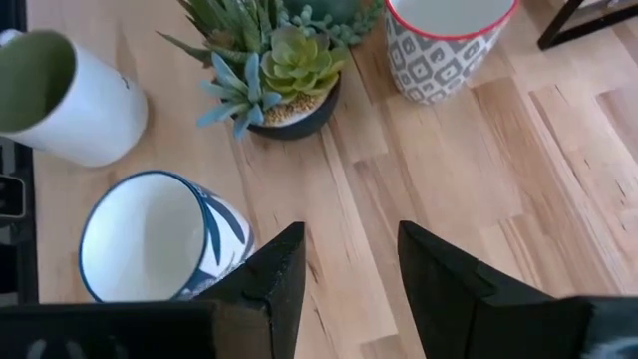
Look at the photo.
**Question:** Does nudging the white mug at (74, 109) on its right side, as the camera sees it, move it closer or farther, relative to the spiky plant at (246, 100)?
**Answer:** farther

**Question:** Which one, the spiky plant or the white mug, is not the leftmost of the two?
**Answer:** the spiky plant

